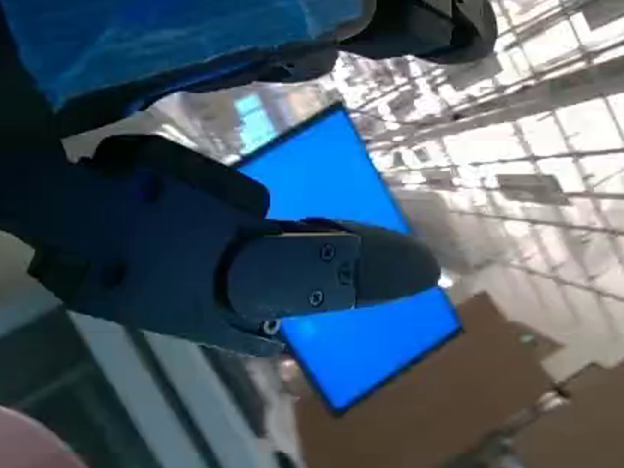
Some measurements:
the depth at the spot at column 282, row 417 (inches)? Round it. That's 55 in.
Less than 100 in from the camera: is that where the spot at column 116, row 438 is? Yes.
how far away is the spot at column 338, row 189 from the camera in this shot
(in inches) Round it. Estimated at 45 in.
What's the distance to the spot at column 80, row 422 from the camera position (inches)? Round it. I'd say 49 in.
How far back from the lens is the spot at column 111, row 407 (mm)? Close to 1259 mm.
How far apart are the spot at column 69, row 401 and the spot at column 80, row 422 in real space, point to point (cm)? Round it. About 5 cm apart.
